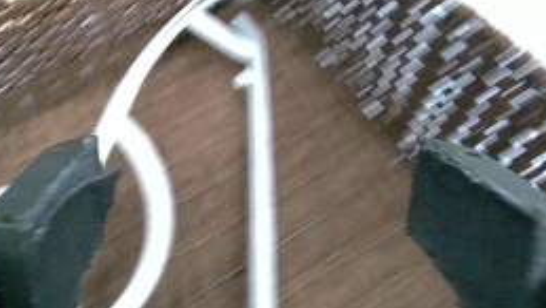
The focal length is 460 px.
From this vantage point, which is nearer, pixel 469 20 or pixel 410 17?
pixel 469 20

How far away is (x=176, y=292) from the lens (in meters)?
0.250

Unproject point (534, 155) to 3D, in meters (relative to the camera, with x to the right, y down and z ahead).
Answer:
(0.113, 0.000, 0.214)

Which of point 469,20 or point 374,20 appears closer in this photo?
point 469,20

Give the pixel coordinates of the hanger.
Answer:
(256,169)

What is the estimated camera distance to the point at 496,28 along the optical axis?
200mm

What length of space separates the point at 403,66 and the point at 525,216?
0.190m

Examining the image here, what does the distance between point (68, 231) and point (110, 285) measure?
195mm

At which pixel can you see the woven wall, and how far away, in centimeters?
[422,43], 23.6 centimeters

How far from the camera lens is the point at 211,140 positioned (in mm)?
294

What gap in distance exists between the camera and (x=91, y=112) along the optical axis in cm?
29.1

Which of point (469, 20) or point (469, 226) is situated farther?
point (469, 20)

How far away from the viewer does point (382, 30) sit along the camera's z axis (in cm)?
25.5

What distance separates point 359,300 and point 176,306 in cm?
9.9

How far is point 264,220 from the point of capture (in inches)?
10.51

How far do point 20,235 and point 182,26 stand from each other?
0.285m

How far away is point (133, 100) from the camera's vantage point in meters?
0.301

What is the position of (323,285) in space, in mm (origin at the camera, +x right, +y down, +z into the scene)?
(27, 71, 257)

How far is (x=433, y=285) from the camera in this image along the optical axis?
26.1 cm
